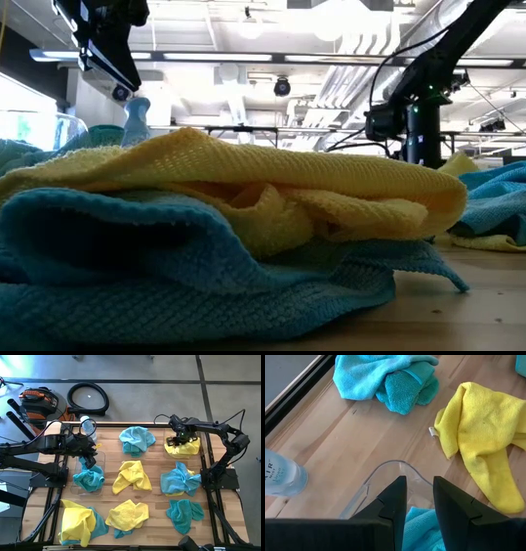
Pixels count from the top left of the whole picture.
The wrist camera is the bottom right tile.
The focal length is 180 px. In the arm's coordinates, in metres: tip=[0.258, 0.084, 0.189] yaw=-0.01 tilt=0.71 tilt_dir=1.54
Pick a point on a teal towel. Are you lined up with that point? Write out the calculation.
Teal towel: at (418, 529)
Spot straight below the gripper: (410, 507)
Error right in the picture ≈ 0.009 m
Error up in the picture ≈ -0.032 m
Picture right, in the arm's axes = (cos(yaw), sin(yaw)) = (cos(-0.01), sin(-0.01)) = (1.000, -0.010)
Picture up, in the arm's axes = (-sin(yaw), cos(yaw)) = (0.010, 1.000)
Move = error right × picture right + error up × picture up = 0.009 × (1.000, -0.010) + (-0.032) × (0.010, 1.000) = (0.009, -0.032) m
Goal = tip + move = (0.258, 0.084) + (0.009, -0.032) = (0.267, 0.052) m
Length of the move = √(0.009² + (-0.032)²) = 0.033 m
Lined up (within 0.02 m)? 0.033 ≥ 0.02, so no
